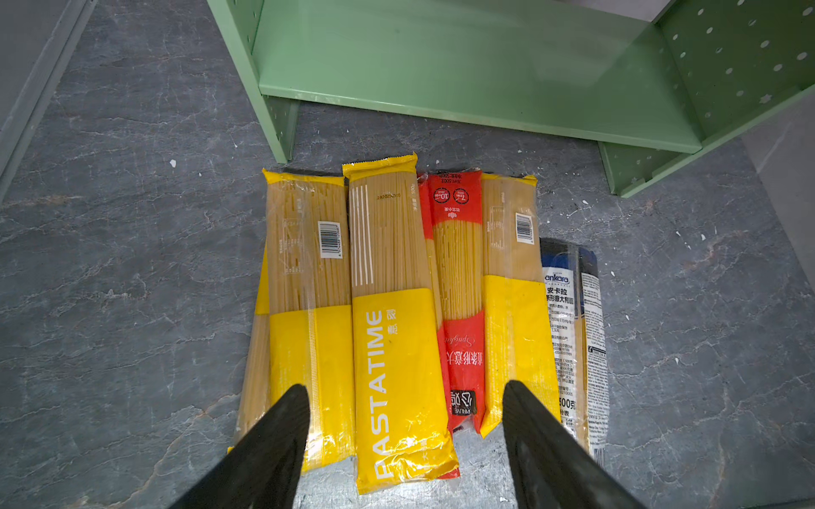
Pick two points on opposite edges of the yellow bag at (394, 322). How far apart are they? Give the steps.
Real span: about 8.1 cm
Edges: (353, 328), (435, 317)
Span in the image = sqrt((435 - 353)^2 + (328 - 317)^2) = 83 px
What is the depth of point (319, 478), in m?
0.272
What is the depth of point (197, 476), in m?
0.257
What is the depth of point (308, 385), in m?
0.251
